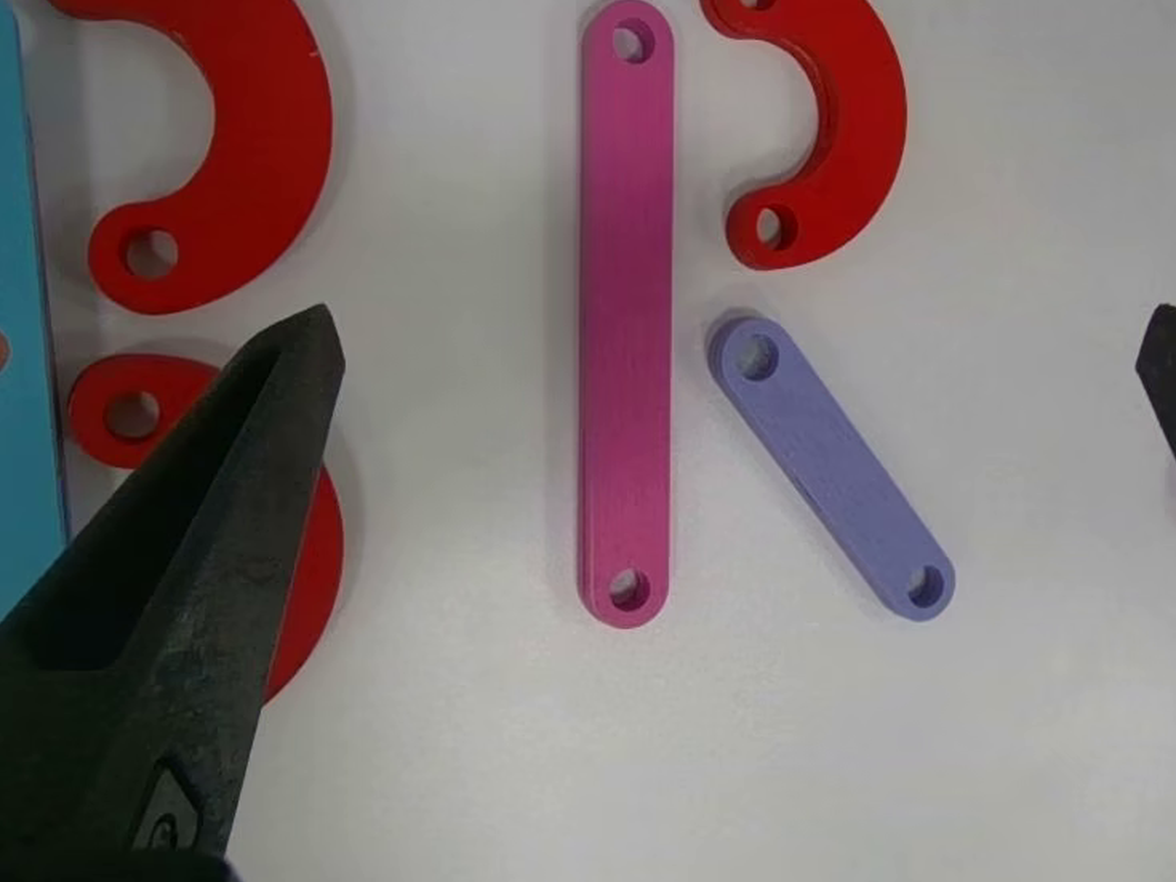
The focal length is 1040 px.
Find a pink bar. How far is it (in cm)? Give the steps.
Pixel: (624, 309)
Edges: (578, 313), (671, 314)
Size in the image = sqrt((671 - 578)^2 + (314 - 313)^2) = 93 px
Physical size: about 1.9 cm
Depth = focal length * physical size / size in the image = 1040 * 1.9 / 93 = 21.2 cm
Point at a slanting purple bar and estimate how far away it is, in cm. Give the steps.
Pixel: (834, 468)
Edges: (797, 490), (864, 441)
Size in the image = sqrt((864 - 797)^2 + (490 - 441)^2) = 83 px
Physical size: about 1.9 cm
Depth = focal length * physical size / size in the image = 1040 * 1.9 / 83 = 23.8 cm
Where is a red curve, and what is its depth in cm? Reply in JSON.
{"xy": [868, 109], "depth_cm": 23.0}
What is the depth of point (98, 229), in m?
0.177
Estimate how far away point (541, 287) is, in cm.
21.4
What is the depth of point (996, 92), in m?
0.251
